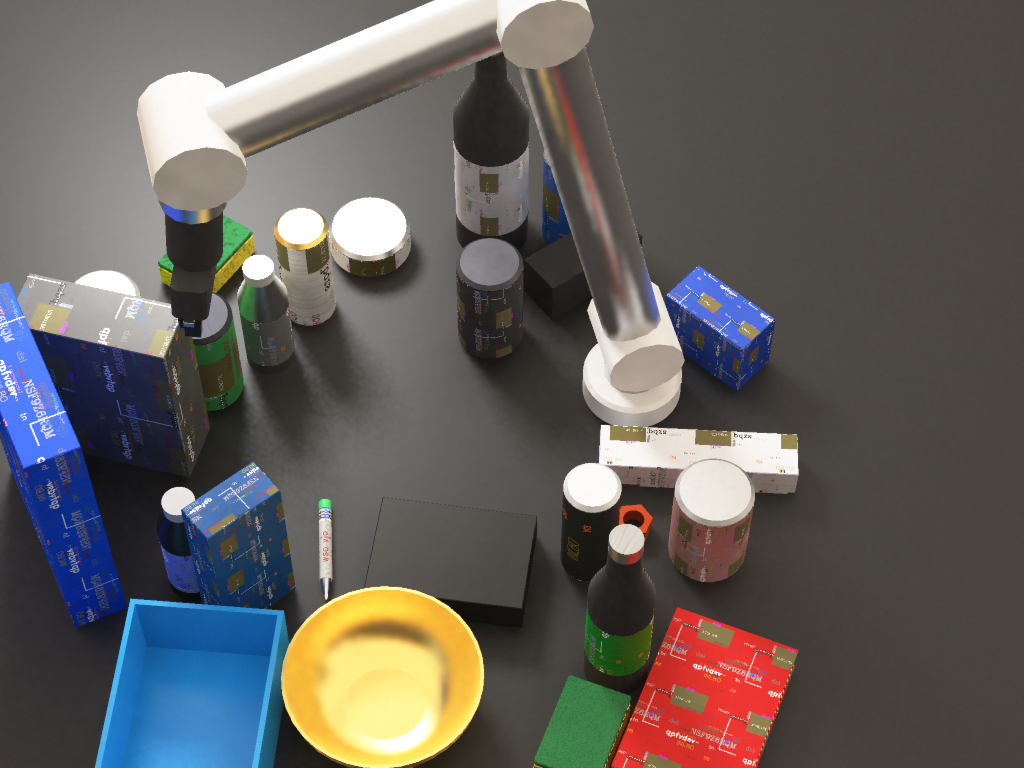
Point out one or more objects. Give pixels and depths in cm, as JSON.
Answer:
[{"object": "bowl", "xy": [382, 678], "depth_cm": 206.6}, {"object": "can", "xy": [588, 518], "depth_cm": 203.0}]

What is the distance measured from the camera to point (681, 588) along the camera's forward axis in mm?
2126

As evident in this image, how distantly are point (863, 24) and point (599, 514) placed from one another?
80.4 cm

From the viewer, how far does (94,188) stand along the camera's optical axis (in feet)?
7.888

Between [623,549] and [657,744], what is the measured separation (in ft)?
0.721

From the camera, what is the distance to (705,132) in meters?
2.451

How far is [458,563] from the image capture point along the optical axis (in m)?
2.097

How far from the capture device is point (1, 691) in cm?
206.3

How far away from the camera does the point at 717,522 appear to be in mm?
2040

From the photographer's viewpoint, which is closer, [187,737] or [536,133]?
[187,737]

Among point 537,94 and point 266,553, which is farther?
point 266,553

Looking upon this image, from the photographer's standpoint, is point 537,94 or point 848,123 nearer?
point 537,94

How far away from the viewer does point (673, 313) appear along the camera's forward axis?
2.245m

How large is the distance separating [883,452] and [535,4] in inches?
27.93

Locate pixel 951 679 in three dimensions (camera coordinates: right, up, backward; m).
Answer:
(0.406, -0.273, -2.071)

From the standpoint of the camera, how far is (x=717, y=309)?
2223 millimetres

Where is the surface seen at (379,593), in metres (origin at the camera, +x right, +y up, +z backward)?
(-0.122, -0.192, -2.059)

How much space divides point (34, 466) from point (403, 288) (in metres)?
0.561
